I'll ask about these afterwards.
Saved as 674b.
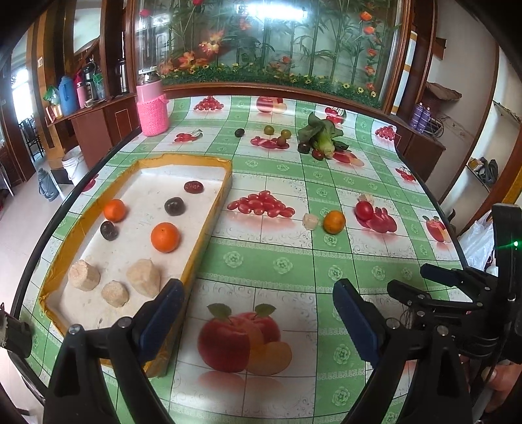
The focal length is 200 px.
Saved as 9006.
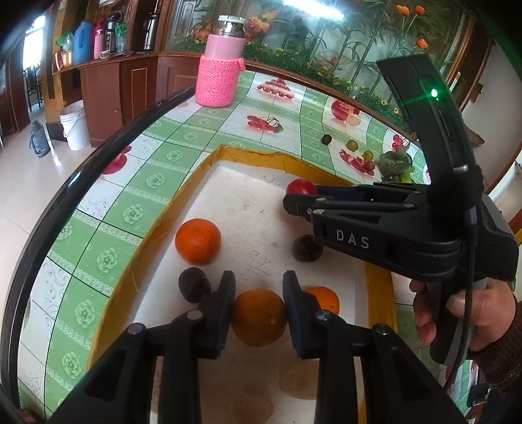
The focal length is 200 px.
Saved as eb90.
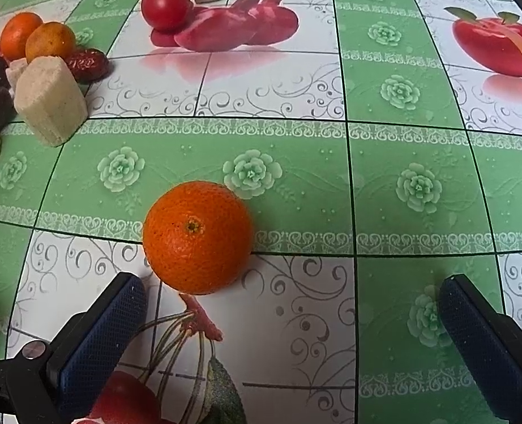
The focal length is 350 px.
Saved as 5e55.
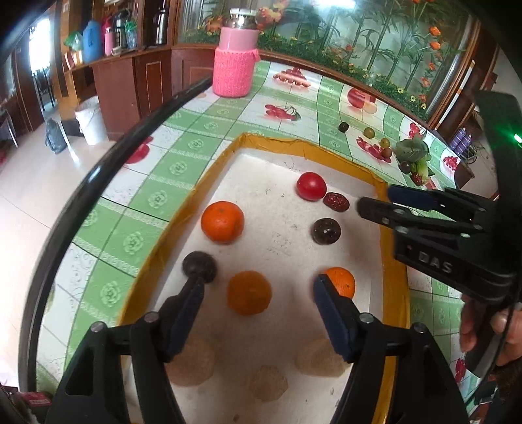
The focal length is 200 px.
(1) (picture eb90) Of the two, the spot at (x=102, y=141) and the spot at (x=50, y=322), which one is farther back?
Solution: The spot at (x=102, y=141).
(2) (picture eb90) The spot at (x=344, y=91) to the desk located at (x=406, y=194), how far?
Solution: Around 5.7 cm.
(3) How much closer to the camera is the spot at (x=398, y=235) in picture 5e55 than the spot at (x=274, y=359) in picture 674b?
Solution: 6.7 cm.
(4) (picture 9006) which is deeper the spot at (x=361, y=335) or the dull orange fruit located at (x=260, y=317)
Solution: The dull orange fruit located at (x=260, y=317).
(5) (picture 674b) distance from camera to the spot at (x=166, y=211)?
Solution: Around 25.1 cm.
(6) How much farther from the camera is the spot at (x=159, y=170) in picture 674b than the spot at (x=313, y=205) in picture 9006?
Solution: 16.5 cm.
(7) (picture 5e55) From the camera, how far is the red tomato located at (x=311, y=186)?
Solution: Around 19.5 cm.
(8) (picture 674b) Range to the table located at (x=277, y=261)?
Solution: Around 23.0 cm.
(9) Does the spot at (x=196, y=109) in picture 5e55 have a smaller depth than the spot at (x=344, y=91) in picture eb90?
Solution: No.
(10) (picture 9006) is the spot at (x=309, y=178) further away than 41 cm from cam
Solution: No.
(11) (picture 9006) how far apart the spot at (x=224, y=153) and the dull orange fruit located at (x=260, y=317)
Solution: Around 17.3 cm.
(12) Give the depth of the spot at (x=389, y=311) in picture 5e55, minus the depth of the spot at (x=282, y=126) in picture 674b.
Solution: -36.9 cm.
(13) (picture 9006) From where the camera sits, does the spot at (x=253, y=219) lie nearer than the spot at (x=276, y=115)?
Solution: Yes.
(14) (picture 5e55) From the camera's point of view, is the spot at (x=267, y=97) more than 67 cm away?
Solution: No.
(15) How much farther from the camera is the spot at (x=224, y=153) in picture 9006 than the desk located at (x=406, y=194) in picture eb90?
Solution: 8.3 cm.
